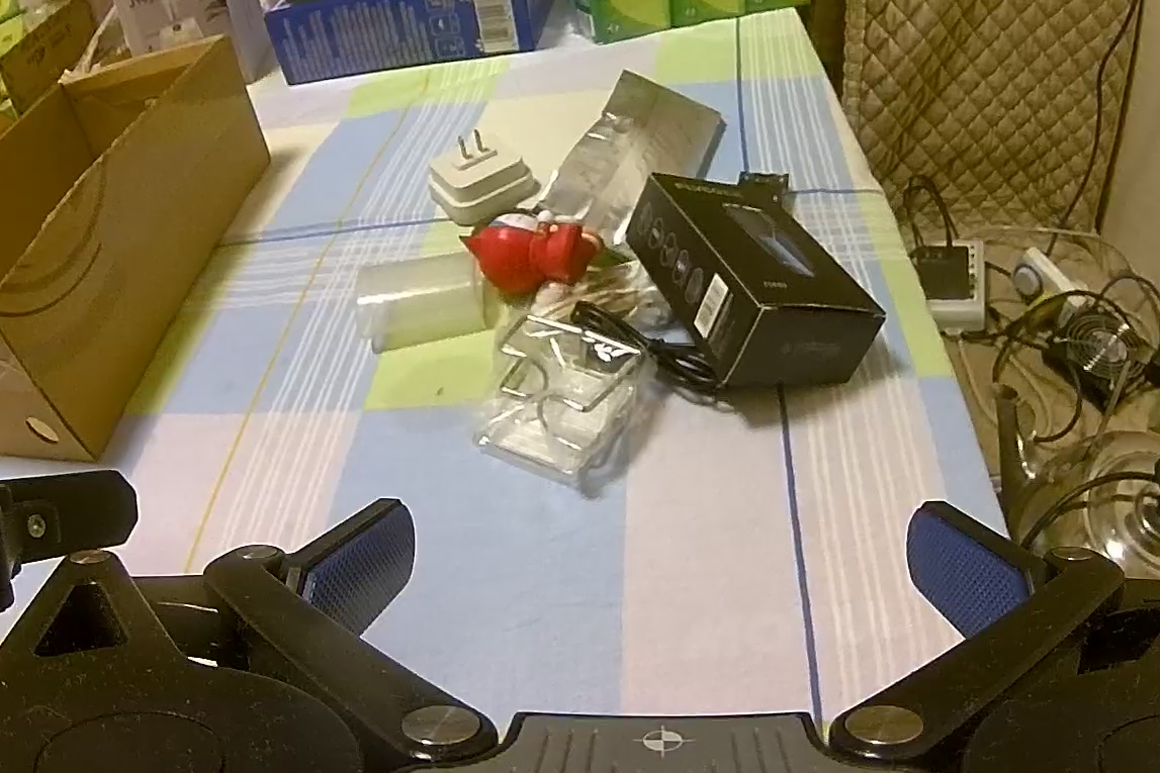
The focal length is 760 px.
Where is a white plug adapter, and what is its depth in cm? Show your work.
Location: (480, 181)
Edges: (443, 210), (514, 153)
Apparent size = √((514 - 443)² + (210 - 153)²) = 91 px
Actual size ≈ 6.2 cm
Depth = focal length · actual size / apparent size = 760 · 6.2 / 91 = 51.8 cm
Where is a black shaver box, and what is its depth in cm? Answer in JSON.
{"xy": [773, 313], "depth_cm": 31.4}
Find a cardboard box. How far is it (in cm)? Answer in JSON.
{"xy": [14, 326], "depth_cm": 29.0}
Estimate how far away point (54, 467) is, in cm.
35.0
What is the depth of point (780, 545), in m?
0.308
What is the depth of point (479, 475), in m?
0.347
